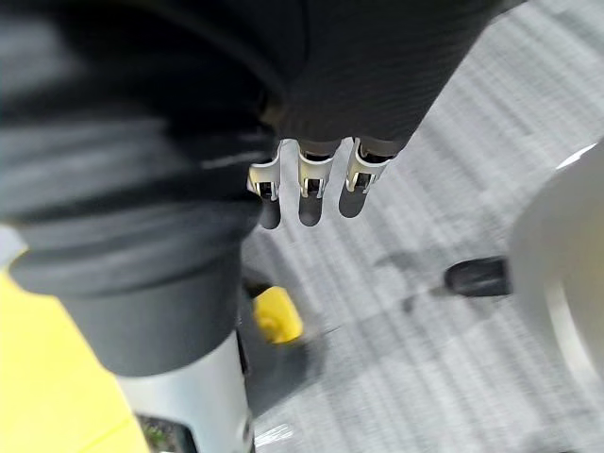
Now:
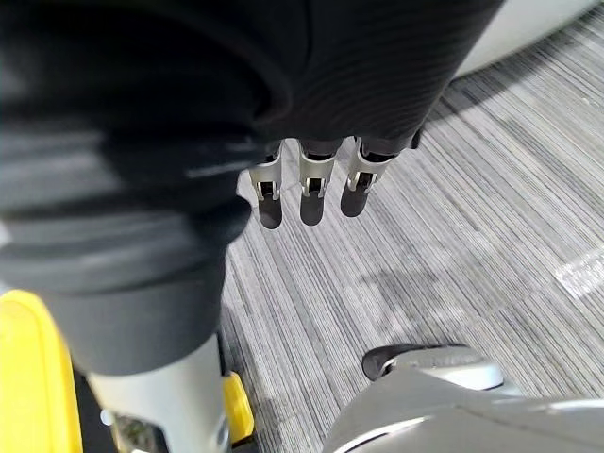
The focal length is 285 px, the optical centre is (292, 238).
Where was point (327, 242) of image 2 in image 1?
hidden
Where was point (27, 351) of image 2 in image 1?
hidden
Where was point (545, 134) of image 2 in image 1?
out of view
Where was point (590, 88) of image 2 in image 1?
out of view
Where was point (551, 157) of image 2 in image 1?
out of view
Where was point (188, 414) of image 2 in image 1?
on the gripper
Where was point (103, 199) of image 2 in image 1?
on the gripper
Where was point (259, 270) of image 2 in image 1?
hidden
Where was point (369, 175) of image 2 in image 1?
on the gripper
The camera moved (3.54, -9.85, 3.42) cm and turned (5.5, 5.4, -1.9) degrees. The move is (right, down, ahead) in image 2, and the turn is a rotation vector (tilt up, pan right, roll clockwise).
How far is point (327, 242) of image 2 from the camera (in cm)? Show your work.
Same point in image 1: hidden, so can't triangulate
Depth ≈ 64.5 cm
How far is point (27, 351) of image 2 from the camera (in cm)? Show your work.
Same point in image 1: hidden, so can't triangulate
Depth ≈ 27.6 cm
